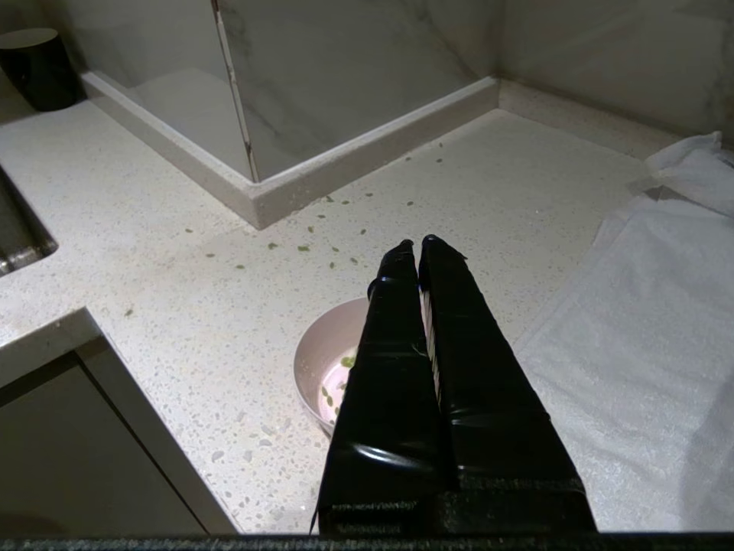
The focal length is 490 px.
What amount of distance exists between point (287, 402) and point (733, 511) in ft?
0.960

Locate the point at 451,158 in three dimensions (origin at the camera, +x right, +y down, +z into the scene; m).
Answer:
(0.106, -0.146, 0.615)

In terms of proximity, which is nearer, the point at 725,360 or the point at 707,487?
the point at 707,487

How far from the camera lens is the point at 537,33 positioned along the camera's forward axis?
25.06 inches

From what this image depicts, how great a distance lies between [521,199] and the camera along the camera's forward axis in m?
0.542

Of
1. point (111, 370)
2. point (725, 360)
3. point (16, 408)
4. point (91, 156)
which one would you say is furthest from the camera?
point (91, 156)

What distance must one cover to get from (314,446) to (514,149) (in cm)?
45.9

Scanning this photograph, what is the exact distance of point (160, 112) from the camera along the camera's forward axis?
0.619 meters

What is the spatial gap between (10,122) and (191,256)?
48.8 cm

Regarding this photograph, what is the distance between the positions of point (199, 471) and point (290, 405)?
0.073 metres

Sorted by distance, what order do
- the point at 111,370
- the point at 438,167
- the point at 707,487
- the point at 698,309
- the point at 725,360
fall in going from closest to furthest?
the point at 707,487 → the point at 725,360 → the point at 698,309 → the point at 111,370 → the point at 438,167

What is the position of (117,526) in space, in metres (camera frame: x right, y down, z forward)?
(-0.323, 0.324, 0.639)

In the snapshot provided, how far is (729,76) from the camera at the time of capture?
19.73 inches

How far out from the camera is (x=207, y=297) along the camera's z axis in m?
0.451

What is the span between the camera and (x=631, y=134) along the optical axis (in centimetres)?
59.5

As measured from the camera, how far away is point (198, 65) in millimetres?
469

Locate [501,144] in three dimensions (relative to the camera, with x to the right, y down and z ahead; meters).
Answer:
(0.175, -0.171, 0.636)

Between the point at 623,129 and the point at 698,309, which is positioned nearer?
the point at 698,309

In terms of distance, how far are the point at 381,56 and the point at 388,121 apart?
8.0cm

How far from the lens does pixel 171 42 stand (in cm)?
48.6

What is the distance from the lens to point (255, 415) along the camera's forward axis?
359mm

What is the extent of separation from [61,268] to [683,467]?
552mm

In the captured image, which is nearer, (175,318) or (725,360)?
(725,360)
